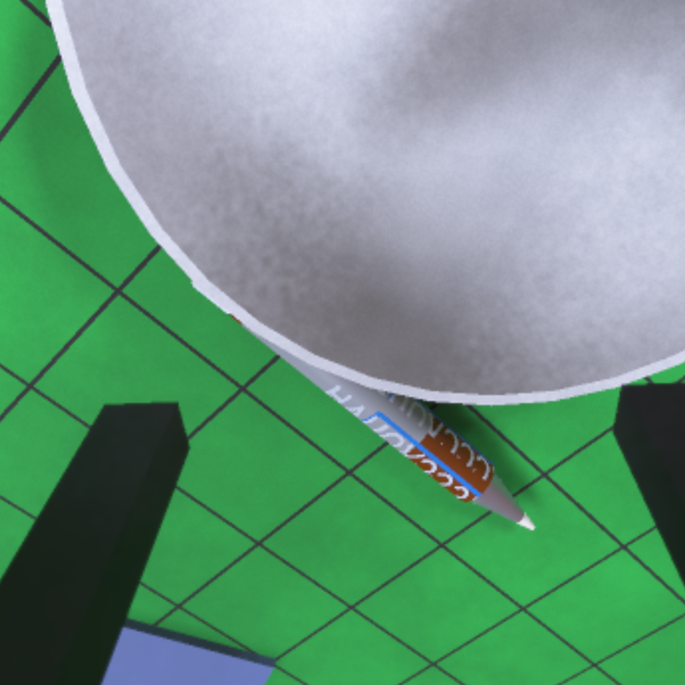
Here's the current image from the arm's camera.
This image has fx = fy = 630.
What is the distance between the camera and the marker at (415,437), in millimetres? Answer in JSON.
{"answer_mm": 201}

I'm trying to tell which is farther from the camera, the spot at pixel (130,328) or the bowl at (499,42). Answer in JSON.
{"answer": "spot at pixel (130,328)"}

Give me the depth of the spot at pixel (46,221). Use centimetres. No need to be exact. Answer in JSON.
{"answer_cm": 19}

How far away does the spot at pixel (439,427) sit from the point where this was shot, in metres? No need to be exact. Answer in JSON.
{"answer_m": 0.20}

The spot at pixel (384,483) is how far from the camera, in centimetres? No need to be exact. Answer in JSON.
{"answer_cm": 23}

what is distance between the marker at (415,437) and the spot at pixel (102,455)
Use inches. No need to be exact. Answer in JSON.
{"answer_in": 5}

